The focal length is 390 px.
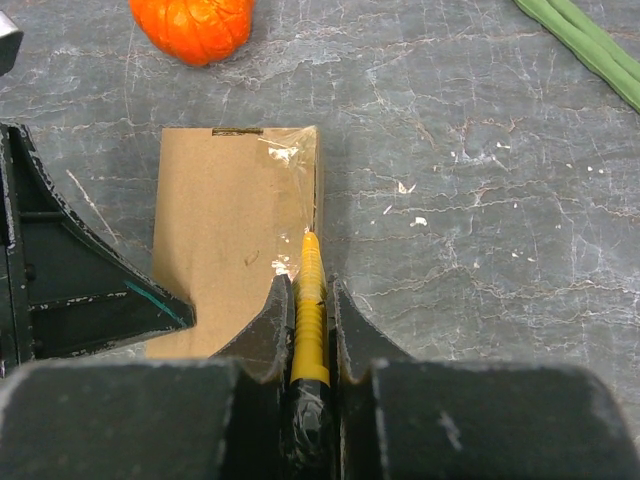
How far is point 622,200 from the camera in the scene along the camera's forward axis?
0.829ft

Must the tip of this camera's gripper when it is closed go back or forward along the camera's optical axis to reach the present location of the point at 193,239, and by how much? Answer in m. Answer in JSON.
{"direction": "forward", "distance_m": 0.068}

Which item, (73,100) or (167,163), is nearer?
(167,163)

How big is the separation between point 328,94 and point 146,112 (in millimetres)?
133

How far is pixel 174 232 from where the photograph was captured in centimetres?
21.9

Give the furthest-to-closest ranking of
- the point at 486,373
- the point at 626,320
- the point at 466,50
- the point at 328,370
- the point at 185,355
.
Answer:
the point at 466,50, the point at 626,320, the point at 185,355, the point at 328,370, the point at 486,373

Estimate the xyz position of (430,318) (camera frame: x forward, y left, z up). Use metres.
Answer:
(0.252, -0.072, -0.050)

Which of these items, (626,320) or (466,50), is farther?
(466,50)

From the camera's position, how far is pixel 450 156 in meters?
0.264

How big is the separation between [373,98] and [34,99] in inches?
9.99

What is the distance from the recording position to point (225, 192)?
22.0 cm

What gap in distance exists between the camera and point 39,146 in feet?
0.940

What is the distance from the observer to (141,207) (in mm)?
275

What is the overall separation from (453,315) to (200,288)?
6.21 inches

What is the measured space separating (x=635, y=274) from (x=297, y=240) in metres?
0.217

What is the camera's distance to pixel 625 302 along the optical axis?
0.245 meters

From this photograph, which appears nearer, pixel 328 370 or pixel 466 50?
pixel 328 370

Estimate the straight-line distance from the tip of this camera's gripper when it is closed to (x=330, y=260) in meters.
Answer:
0.112

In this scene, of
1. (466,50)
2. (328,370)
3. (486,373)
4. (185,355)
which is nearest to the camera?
(486,373)

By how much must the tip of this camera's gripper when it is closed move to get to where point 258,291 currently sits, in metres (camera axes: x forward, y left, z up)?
(0.062, 0.030, -0.009)

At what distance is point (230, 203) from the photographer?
0.219m

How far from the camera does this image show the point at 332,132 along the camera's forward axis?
0.272 metres

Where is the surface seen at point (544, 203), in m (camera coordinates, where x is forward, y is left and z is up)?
(0.256, -0.149, 0.024)

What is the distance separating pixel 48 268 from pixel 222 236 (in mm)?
82

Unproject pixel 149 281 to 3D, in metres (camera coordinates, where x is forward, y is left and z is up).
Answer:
(0.197, 0.085, -0.021)

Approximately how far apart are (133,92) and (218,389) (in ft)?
1.003

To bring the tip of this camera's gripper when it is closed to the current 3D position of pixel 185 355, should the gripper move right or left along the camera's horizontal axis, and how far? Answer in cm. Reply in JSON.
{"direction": "left", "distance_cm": 6.9}
